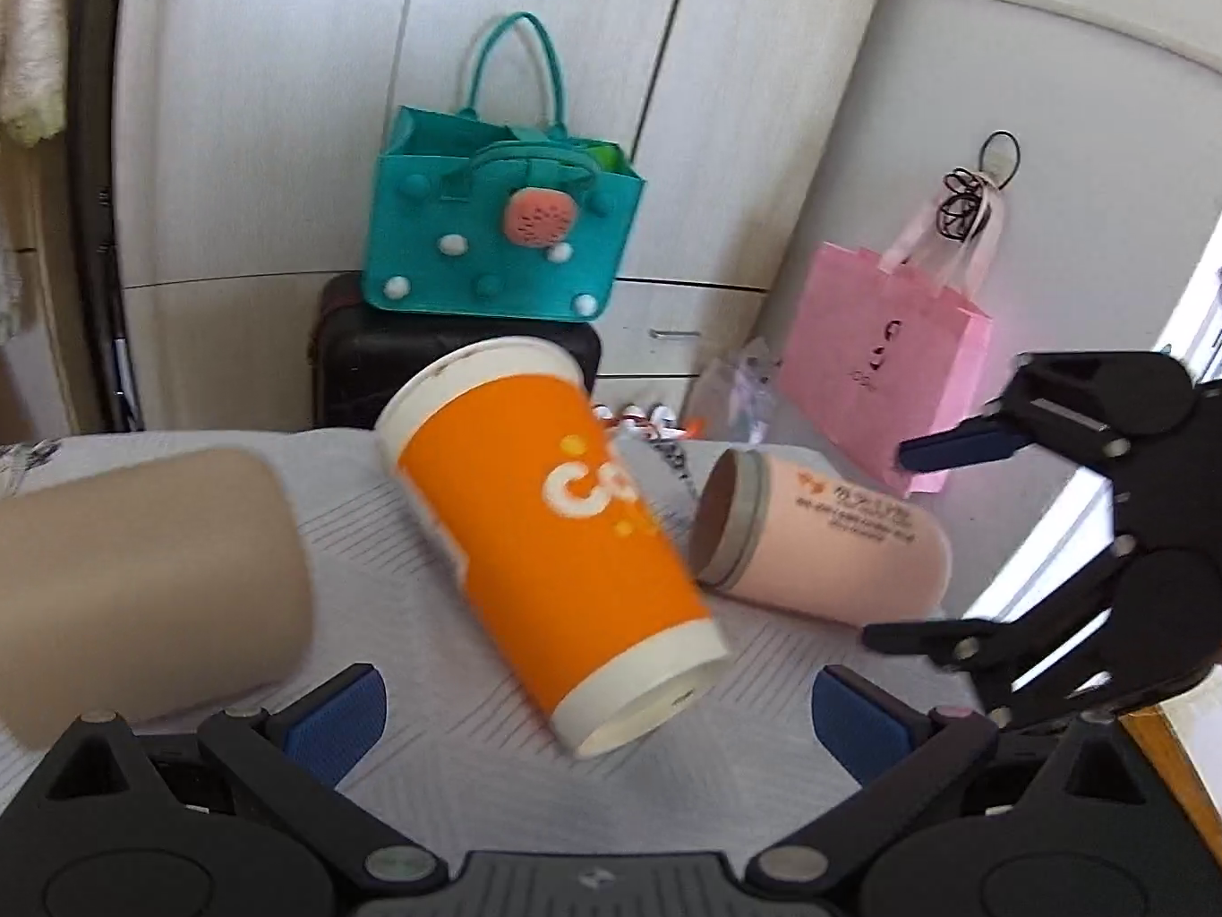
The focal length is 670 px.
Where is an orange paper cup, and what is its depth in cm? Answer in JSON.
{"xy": [585, 597], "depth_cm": 19.0}
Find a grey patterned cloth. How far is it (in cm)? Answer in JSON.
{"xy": [466, 767], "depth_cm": 19.8}
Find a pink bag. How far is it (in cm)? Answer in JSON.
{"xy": [884, 355], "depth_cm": 81.1}
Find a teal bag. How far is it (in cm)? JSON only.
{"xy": [486, 222], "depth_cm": 63.8}
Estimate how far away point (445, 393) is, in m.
0.22
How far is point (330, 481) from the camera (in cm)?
27.3
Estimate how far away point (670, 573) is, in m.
0.20
